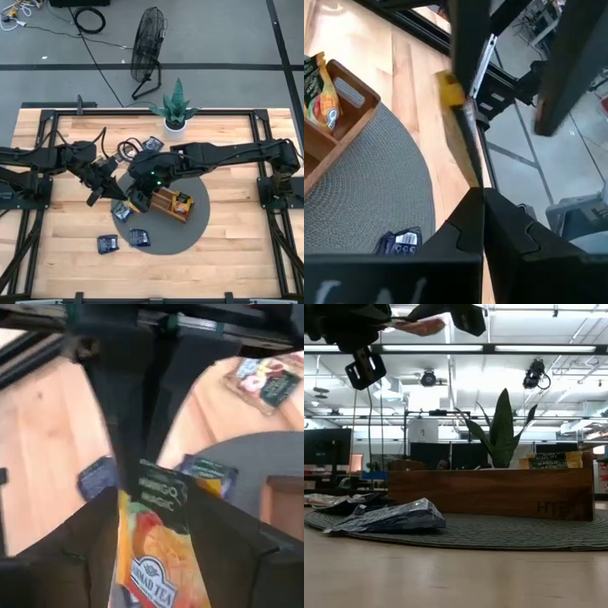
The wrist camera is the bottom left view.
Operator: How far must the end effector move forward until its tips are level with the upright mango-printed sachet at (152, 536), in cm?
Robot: 1.2 cm
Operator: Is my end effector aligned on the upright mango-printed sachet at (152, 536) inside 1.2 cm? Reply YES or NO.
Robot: NO
